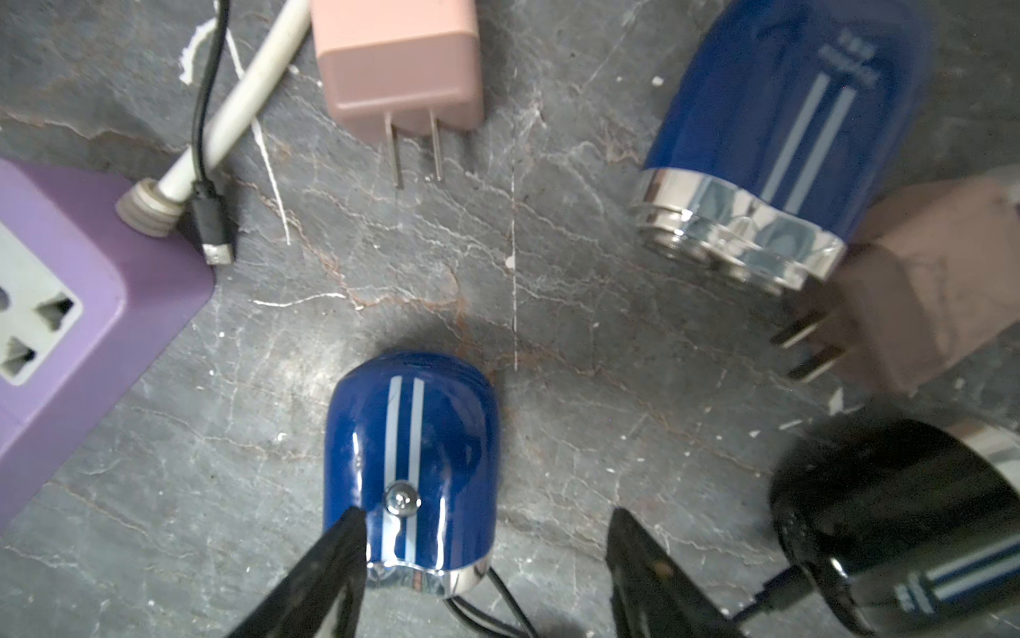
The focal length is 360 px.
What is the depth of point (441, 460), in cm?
10.2
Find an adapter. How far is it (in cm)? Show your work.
Pixel: (398, 54)
Edge pixels: (325, 95), (482, 85)
Span in pixels = √((482 − 325)² + (95 − 85)²) = 157 px
Actual span ≈ 4.0 cm
Depth = focal length × actual span ÷ span in pixels = 360 × 4.0 ÷ 157 = 9.2 cm
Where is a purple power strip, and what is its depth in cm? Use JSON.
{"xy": [139, 282], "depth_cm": 9.9}
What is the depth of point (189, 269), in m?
0.116
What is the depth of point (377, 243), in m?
0.121
